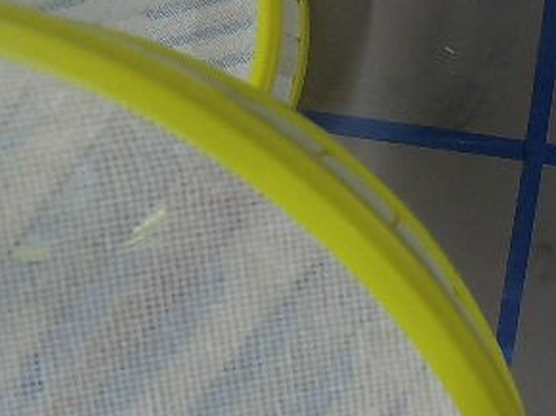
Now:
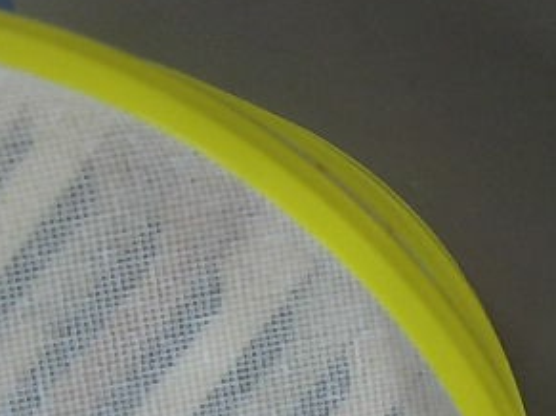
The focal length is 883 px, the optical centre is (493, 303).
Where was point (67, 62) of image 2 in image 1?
moved
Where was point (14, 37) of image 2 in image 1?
moved
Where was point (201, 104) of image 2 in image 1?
moved
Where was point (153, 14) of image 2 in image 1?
out of view
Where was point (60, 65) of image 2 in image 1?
moved
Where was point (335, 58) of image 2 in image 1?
out of view
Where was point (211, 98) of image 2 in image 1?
moved
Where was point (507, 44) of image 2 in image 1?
out of view
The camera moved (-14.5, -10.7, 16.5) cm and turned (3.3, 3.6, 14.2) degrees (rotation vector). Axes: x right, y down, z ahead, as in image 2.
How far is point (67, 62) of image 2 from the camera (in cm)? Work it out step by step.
Match in image 1: it moved, so can't triangulate
Depth by eye ≈ 12.9 cm
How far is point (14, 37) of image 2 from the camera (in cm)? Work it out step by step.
Match in image 1: it moved, so can't triangulate
Depth by eye ≈ 12.2 cm
